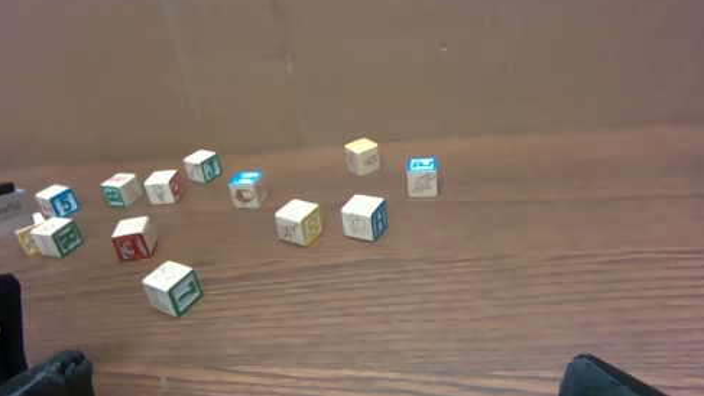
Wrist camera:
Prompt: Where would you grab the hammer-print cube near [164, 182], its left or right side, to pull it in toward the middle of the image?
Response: right

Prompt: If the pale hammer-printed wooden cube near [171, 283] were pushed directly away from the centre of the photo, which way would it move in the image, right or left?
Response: left

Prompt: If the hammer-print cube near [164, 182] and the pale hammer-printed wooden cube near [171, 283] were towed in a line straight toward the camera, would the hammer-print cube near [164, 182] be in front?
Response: no

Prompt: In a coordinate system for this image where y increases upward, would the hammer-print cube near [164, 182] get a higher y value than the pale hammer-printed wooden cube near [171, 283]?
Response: yes

